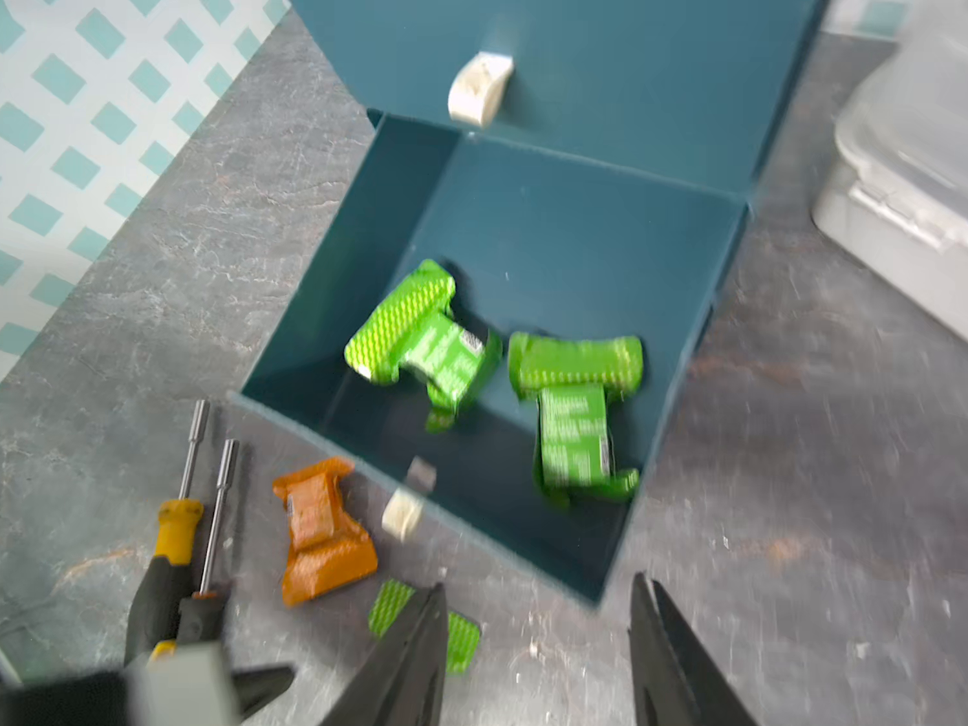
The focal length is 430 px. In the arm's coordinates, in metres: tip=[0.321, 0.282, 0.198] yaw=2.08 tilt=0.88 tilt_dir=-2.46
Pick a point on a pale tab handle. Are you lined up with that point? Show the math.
Pale tab handle: pixel (474, 98)
Where the gripper would land if it went straight down: (597, 592)
Offset right in the image ≈ -0.019 m
Offset up in the image ≈ 0.145 m
Image right, in the arm's axes = (cos(yaw), sin(yaw)) = (cos(2.08), sin(2.08)) = (-0.487, 0.873)
Image up, in the arm's axes = (-sin(yaw), cos(yaw)) = (-0.873, -0.487)
Move = offset right * image right + offset up * image up = -0.019 * (-0.487, 0.873) + 0.145 * (-0.873, -0.487) = (-0.117, -0.087) m
Goal = tip + move = (0.321, 0.282) + (-0.117, -0.087) = (0.204, 0.195) m
Distance to move = sqrt((-0.117)^2 + (-0.087)^2) = 0.146 m
Lined up (within 0.02 m)? 0.146 >= 0.02, so no
